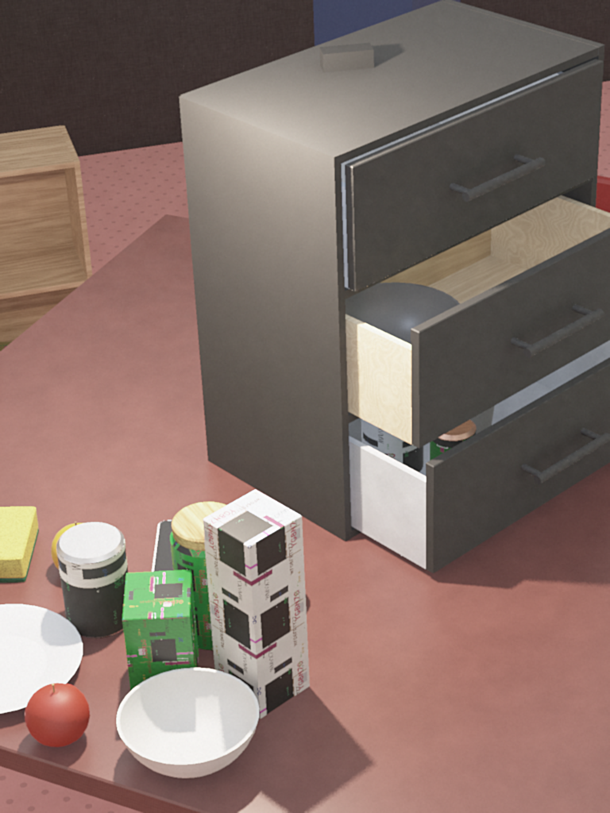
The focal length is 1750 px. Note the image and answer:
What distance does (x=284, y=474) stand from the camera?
6.927ft

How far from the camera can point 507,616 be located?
194.1 centimetres

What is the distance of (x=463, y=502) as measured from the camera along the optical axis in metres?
1.98

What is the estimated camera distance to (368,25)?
3.35 metres

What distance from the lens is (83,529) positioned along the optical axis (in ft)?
6.30

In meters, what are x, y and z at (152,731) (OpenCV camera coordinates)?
(-0.155, 0.331, 1.786)

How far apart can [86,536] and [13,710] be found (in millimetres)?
208

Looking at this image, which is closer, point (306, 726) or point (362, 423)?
point (306, 726)

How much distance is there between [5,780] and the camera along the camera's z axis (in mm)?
3002

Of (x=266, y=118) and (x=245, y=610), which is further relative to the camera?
(x=266, y=118)

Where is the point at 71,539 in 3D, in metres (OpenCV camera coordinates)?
(-0.254, 0.145, 1.907)

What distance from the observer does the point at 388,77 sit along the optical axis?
6.567 feet

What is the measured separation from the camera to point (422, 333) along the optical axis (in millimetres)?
1851

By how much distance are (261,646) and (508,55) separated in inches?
30.06

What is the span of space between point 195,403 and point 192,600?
1.802 ft

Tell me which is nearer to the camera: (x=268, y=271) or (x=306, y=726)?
(x=306, y=726)

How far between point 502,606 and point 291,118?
58.7 centimetres

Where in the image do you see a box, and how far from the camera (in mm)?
[159,624], 1783 mm
